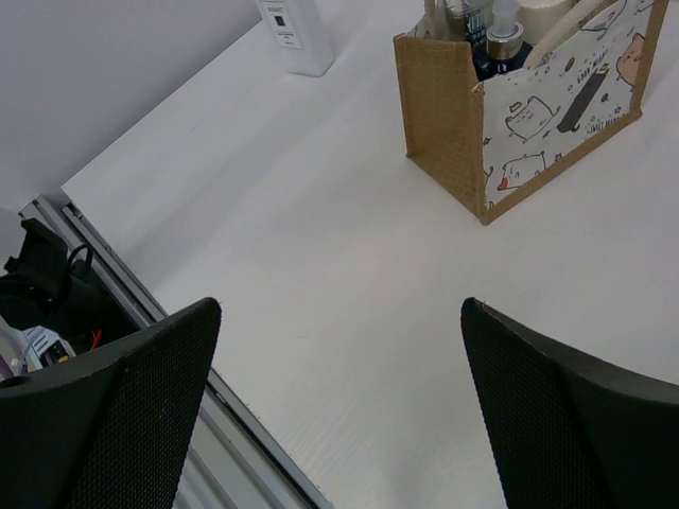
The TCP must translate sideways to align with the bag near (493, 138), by 5.1 inches to the right.
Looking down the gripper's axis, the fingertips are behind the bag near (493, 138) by 8.7 inches.
